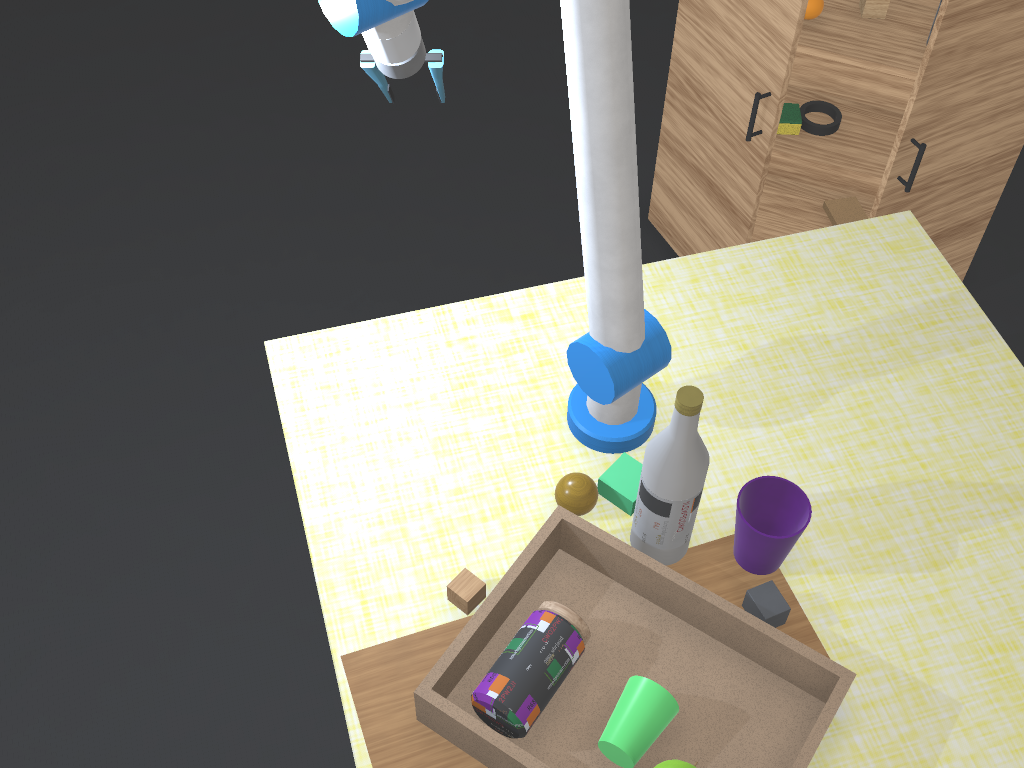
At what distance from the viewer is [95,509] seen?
244.8cm

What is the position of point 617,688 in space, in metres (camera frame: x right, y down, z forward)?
(0.125, 0.360, 1.417)

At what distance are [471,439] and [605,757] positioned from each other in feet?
1.564

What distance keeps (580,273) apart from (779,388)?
122.9 centimetres

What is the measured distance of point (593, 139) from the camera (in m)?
1.310

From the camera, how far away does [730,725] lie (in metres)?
1.390

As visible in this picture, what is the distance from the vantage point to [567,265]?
290.6cm

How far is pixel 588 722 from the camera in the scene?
54.72 inches

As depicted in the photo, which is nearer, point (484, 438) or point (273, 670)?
point (484, 438)

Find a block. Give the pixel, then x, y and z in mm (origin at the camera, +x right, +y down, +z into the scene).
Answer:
(621, 483), at (143, 130, 1565)

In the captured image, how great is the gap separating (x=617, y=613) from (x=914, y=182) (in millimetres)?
1308

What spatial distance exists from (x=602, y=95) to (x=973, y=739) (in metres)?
0.849

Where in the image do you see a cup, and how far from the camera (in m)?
(637, 721), 1.328 m

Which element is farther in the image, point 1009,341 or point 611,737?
point 1009,341

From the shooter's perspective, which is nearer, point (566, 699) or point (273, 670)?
point (566, 699)

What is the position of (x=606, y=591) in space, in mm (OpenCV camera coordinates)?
(118, 259, 1498)

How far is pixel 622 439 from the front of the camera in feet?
5.279

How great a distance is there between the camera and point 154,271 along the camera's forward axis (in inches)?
113.03

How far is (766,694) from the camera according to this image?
1415 millimetres
